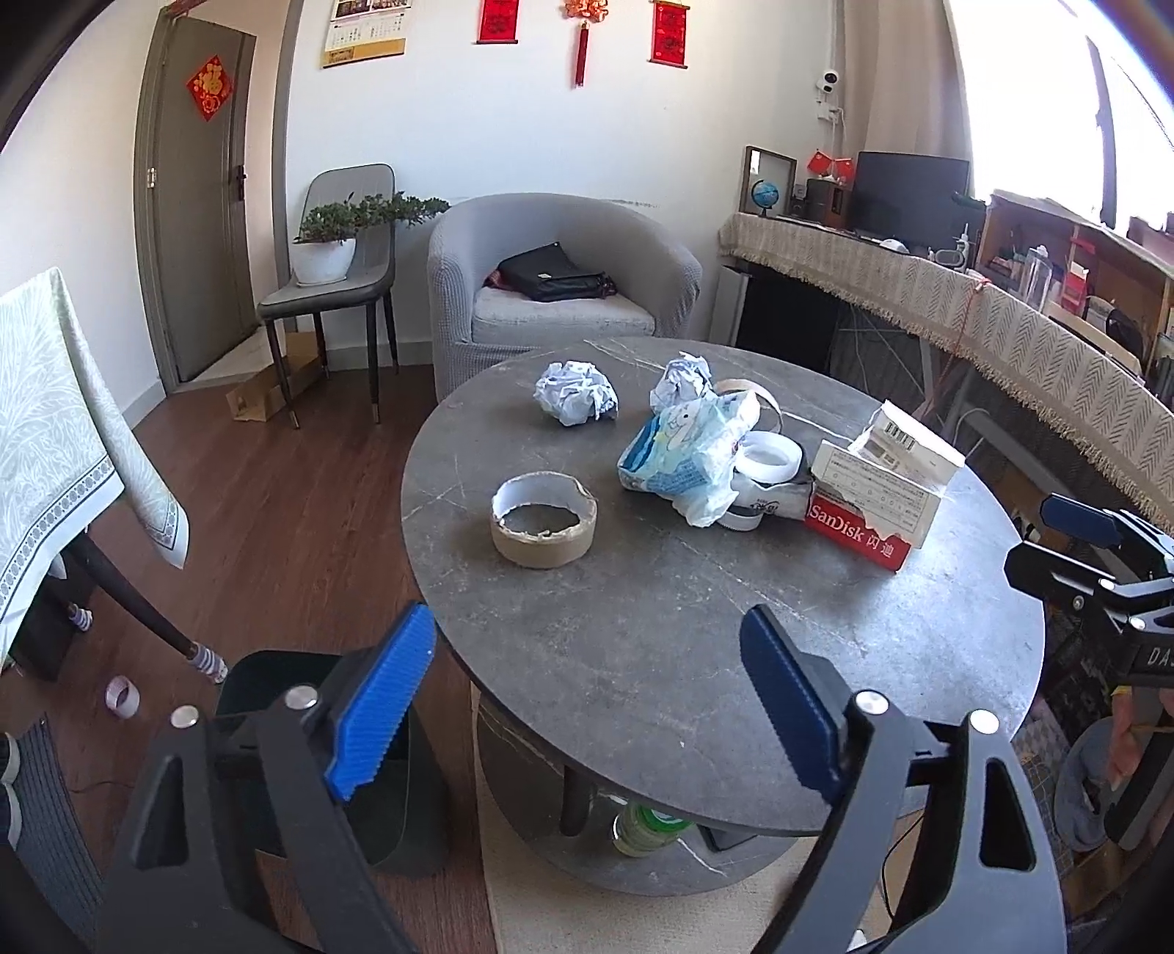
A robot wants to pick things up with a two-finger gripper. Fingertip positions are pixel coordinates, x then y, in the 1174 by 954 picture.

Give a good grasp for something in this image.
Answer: [[470, 524], [615, 528]]

